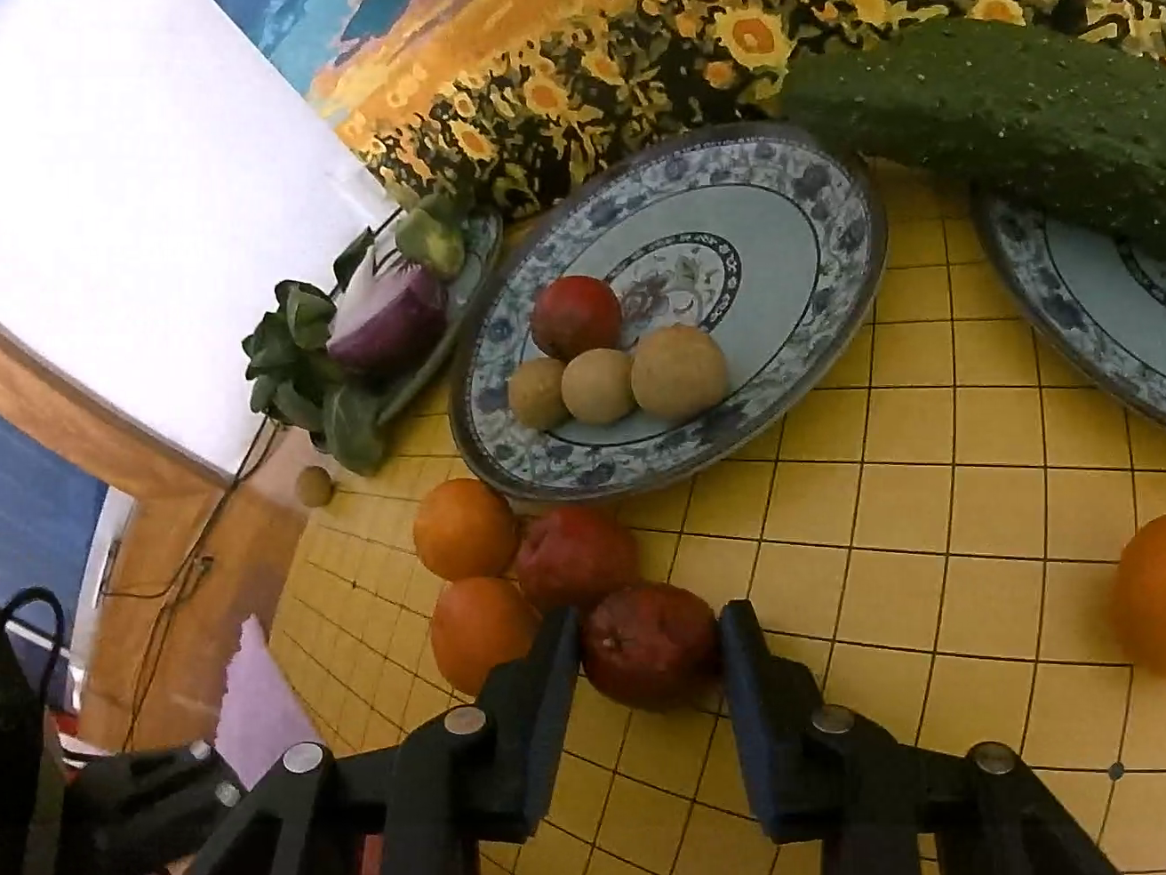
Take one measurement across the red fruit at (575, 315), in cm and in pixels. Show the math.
Actual size ≈ 3.1 cm
Opposite edges: (530, 328), (619, 304)
Size in the image = √((619 − 530)² + (328 − 304)²) = 92 px
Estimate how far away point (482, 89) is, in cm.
22.4
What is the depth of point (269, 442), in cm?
41.3
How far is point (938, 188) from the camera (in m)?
0.151
